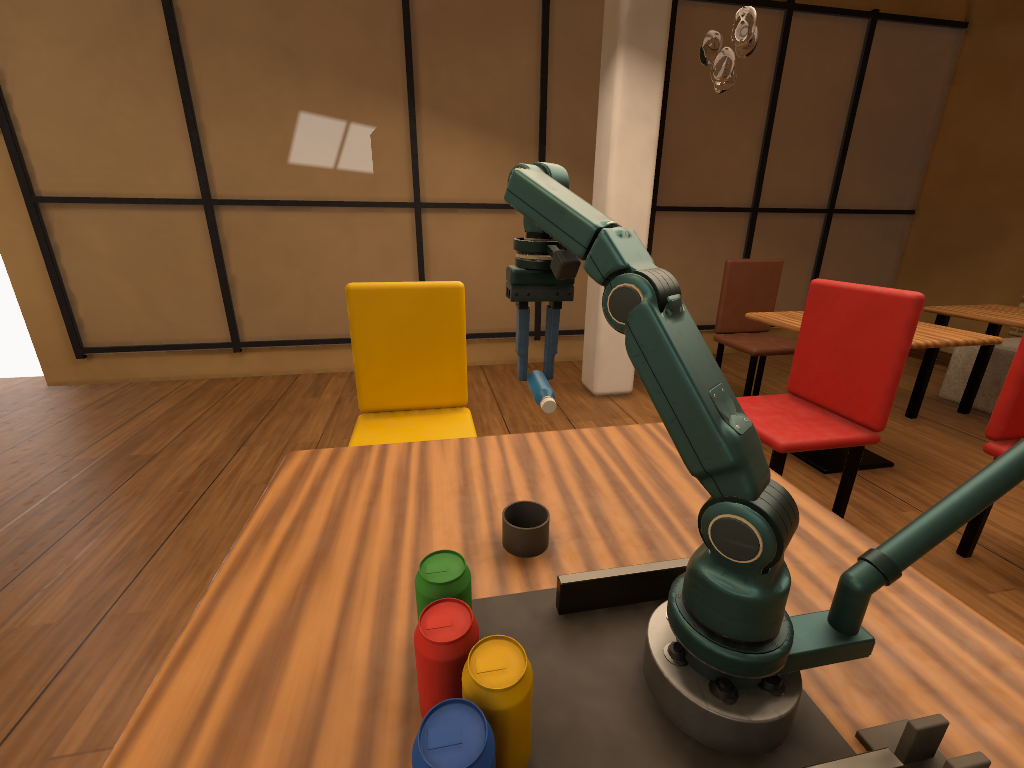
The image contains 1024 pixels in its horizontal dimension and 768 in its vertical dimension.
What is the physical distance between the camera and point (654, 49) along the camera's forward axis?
263.3 cm

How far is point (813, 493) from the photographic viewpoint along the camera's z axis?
7.067ft

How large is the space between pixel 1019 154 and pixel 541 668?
5514 mm

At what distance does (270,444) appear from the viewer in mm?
2597

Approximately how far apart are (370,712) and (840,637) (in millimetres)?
466

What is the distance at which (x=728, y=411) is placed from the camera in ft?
1.318

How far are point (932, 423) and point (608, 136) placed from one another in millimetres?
2807

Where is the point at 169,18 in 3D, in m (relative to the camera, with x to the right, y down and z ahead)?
(-2.205, -2.353, 2.893)

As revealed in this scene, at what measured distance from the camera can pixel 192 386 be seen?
3.513m

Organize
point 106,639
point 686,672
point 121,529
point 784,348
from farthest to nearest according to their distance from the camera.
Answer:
point 784,348 → point 121,529 → point 106,639 → point 686,672

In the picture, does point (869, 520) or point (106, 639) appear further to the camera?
point (869, 520)

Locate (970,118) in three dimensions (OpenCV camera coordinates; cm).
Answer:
(397.6, -230.2, 389.6)

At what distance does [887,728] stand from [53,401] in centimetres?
456.6

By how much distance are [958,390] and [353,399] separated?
4.368 m

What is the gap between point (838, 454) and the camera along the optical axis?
2464mm

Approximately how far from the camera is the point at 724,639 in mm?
417

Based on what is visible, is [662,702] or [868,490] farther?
[868,490]

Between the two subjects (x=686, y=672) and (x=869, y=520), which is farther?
(x=869, y=520)

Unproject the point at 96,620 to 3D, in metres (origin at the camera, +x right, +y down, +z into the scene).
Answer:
(-1.331, 0.758, 1.439)

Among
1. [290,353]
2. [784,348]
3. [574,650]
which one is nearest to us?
[574,650]

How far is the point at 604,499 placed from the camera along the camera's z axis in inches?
31.67

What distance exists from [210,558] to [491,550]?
1576 mm

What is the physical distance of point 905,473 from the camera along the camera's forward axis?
2.336 meters
